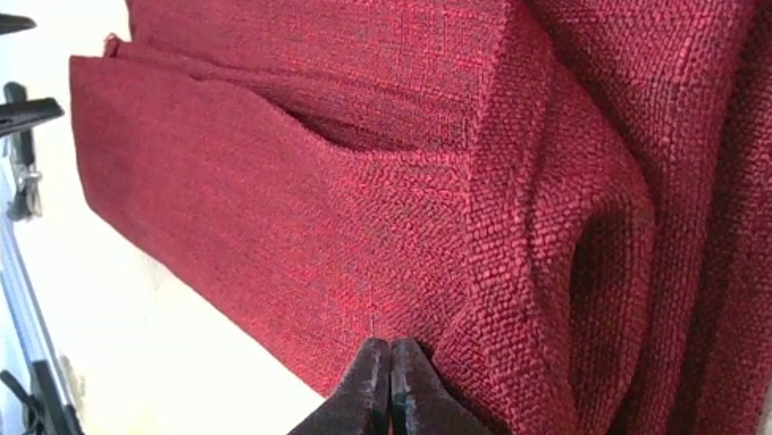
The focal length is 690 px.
Sideways, where's the cloth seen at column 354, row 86 compared to the fingertips?
0.3 in left
Tell me the along-axis distance from the gripper's tips to the cloth.
2.0 in
